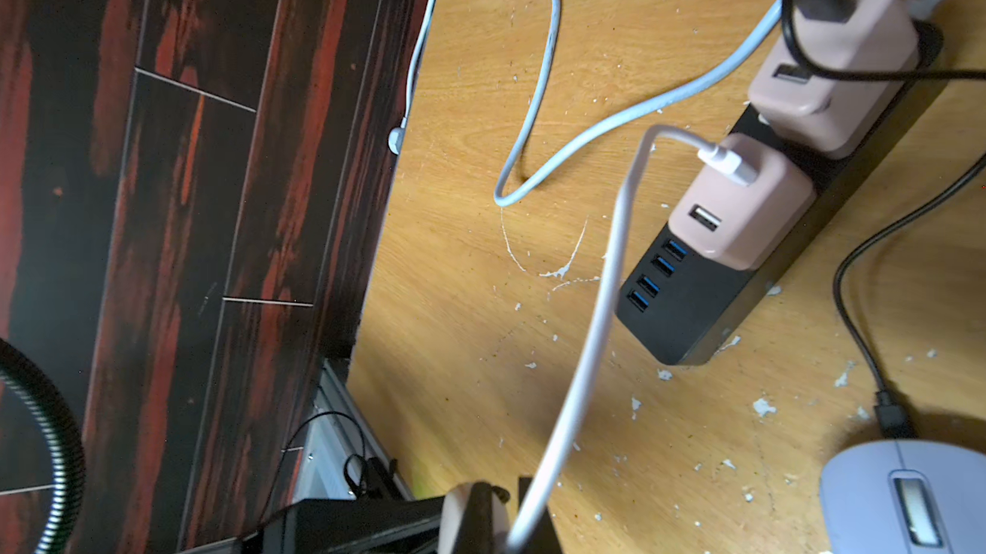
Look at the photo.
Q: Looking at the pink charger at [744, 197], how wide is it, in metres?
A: approximately 0.041 metres
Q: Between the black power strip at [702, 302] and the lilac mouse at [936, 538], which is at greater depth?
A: the black power strip
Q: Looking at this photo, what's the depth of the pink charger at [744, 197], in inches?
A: approximately 5.5 inches
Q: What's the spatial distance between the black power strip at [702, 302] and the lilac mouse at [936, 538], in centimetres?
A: approximately 9.9 centimetres
